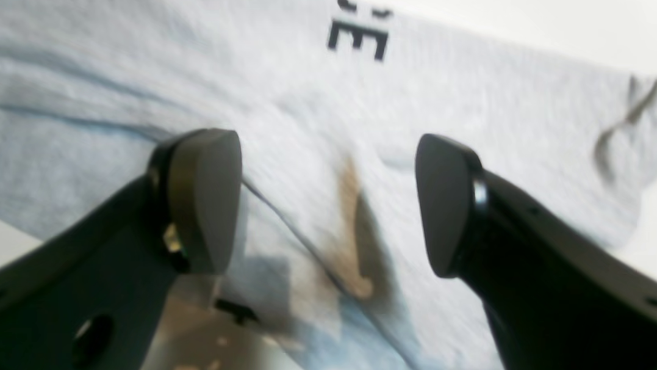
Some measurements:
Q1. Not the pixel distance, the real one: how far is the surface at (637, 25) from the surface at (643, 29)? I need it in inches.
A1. roughly 0.2in

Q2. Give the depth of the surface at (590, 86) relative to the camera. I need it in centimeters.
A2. roughly 21.3cm

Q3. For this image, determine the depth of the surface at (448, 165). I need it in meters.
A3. roughly 0.088m

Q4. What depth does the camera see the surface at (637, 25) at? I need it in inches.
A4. roughly 8.5in

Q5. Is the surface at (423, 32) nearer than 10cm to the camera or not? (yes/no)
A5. no

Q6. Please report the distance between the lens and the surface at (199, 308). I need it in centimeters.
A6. roughly 20.9cm

